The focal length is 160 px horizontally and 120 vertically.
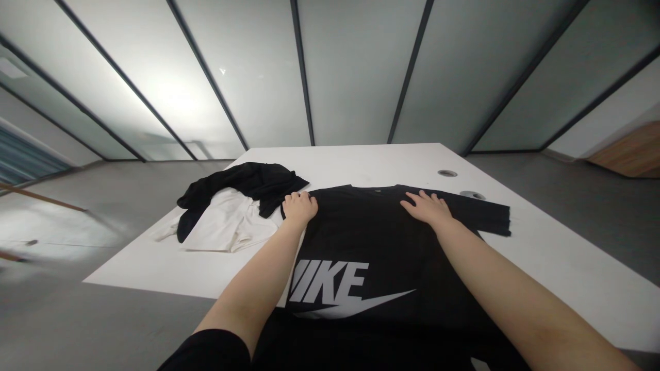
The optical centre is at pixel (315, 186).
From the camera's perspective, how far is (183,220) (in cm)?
52.3

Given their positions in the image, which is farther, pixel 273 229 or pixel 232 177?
pixel 232 177

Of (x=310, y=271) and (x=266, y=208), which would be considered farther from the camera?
(x=266, y=208)

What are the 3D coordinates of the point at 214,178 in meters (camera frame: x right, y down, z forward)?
(-0.401, -0.043, 0.634)

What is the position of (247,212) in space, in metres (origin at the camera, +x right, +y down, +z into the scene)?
(-0.235, 0.120, 0.551)

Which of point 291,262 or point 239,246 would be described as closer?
point 291,262

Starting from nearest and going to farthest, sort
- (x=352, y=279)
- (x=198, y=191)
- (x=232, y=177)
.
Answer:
(x=352, y=279) → (x=198, y=191) → (x=232, y=177)

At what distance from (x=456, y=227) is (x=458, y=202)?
0.675 ft

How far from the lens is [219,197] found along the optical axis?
57.5 centimetres

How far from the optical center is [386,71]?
1.61 metres

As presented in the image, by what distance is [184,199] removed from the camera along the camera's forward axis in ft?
1.85

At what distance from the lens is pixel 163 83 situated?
182.5 cm

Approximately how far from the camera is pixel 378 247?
0.41 m

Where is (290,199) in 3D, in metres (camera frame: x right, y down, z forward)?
(-0.082, 0.054, 0.521)

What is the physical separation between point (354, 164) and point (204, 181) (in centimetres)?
64.0

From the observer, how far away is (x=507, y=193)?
568mm

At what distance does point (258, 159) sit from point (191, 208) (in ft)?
1.50

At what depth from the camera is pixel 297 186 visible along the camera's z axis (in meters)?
0.66

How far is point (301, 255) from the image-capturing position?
405 mm

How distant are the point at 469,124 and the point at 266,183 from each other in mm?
2656

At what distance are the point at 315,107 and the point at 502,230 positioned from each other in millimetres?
2046

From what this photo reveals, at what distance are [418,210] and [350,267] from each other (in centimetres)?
28.9

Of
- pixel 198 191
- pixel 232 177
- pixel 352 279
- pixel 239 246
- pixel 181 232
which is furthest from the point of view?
pixel 232 177
